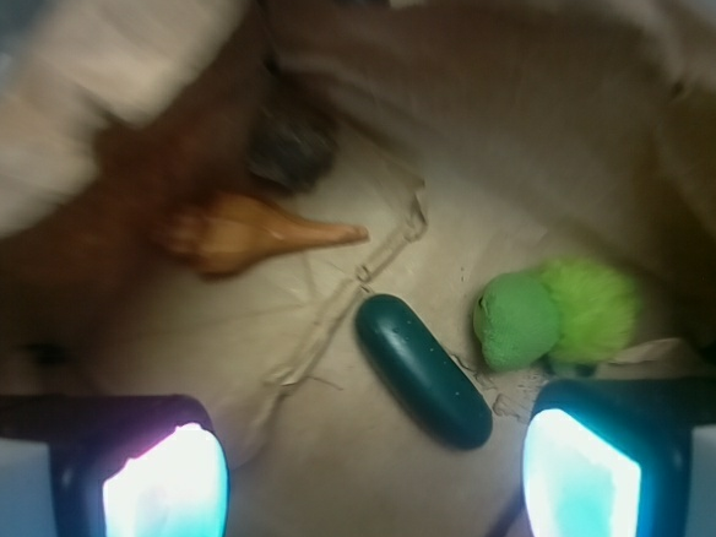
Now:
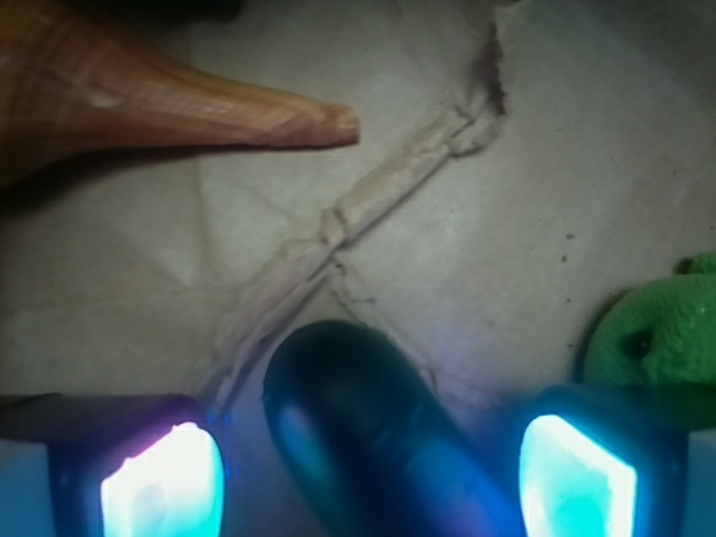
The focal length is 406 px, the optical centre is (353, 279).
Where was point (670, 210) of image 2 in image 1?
[505, 253]
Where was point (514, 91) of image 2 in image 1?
[429, 213]
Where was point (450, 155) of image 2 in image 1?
[407, 241]
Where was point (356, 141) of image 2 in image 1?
[368, 239]
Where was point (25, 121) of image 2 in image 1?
[252, 244]
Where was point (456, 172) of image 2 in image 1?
[410, 247]
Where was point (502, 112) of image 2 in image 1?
[425, 223]
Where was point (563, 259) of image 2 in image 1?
[461, 278]
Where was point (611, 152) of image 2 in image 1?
[475, 232]
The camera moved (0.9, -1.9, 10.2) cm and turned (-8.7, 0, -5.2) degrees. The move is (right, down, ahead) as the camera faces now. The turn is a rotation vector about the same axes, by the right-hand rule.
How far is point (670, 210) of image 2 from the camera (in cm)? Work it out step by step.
In image 1: (505, 253)
Lens distortion: too large to triangulate
Depth by eye ≈ 7.3 cm
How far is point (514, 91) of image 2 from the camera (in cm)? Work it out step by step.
In image 1: (429, 213)
Lens distortion: small
With the camera's turn undone = (429, 213) rotated by (8.7, 0, 5.2) degrees = (440, 155)
Shift in x = 440 - 514 = -74 px
Pixels from centre = 440 - 353 = 87 px
Depth = (focal length * move right - pixels from centre * move ahead) / shift = (406 * 0.9 - 87 * 10.2) / (-74) = (365.4 - 887.4) / (-74) = -522 / (-74) = 7.1 cm
